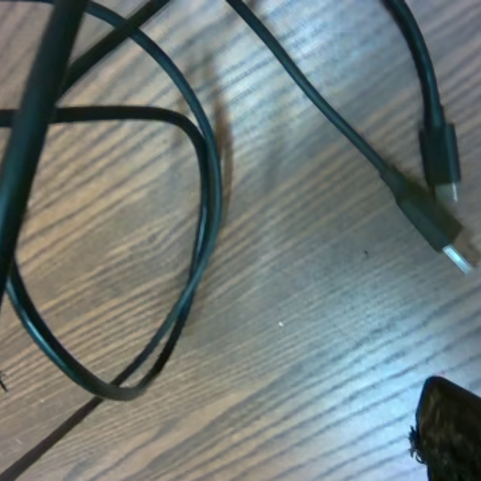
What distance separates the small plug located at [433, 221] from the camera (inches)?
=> 6.7
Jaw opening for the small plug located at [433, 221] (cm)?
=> 1.4
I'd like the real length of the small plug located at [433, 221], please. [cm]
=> 5.4
